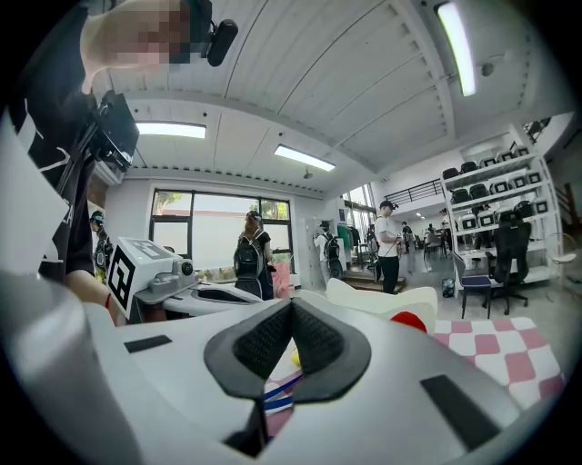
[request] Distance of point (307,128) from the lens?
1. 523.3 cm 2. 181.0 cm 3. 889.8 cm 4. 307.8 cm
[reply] 2. 181.0 cm
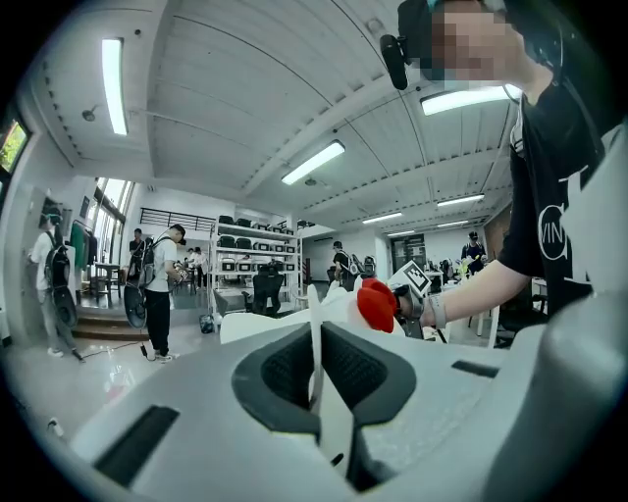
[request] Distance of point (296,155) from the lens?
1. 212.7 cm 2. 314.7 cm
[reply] 1. 212.7 cm
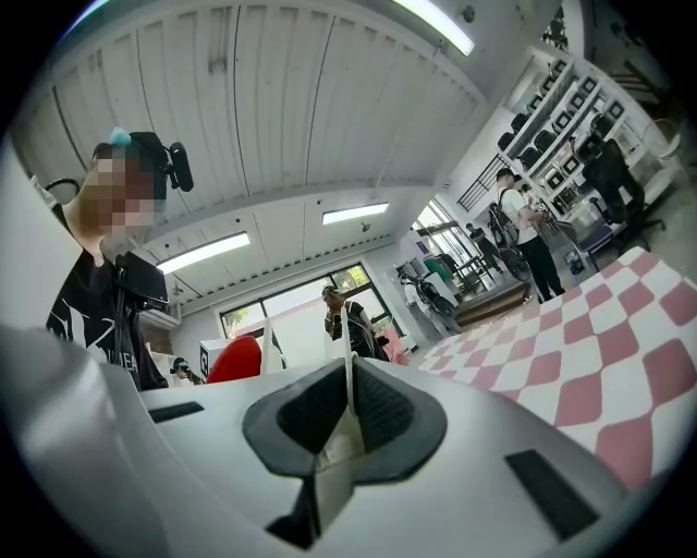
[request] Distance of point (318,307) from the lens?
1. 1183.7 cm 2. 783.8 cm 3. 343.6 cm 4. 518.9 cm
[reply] 3. 343.6 cm
